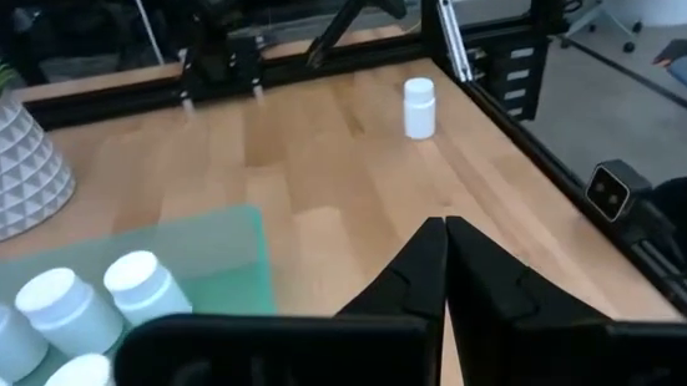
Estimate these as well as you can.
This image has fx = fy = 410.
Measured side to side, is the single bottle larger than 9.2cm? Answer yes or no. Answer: No
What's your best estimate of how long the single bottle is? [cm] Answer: 7.7cm
